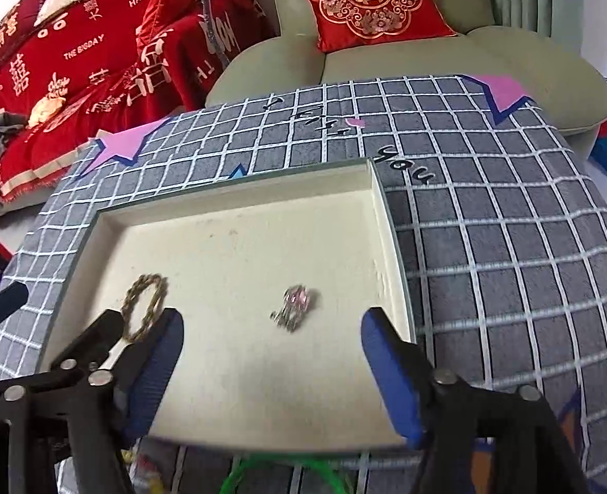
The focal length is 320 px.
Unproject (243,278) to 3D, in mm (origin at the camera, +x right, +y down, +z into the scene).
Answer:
(-46, 24, 243)

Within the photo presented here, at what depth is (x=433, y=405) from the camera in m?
0.071

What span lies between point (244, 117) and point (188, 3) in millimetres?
862

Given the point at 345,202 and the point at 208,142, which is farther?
the point at 208,142

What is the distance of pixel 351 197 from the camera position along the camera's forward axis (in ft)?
0.887

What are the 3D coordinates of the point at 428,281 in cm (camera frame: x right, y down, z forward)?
(8.8, 2.5, 21.3)

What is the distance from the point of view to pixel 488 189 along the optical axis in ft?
0.817

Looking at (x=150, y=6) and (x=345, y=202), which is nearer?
(x=345, y=202)

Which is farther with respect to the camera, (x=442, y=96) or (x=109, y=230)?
(x=442, y=96)

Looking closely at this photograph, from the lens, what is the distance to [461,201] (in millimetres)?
247

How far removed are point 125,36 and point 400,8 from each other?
3.975 ft

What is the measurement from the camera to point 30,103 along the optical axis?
4.104 feet

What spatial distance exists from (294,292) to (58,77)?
1.880m

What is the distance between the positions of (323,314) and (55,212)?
431mm

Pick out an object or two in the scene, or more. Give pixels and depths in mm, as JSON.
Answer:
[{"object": "tray", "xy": [238, 189], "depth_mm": 272}]

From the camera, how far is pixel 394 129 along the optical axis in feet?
1.047

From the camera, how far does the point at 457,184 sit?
0.258 m

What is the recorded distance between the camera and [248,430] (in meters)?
0.174
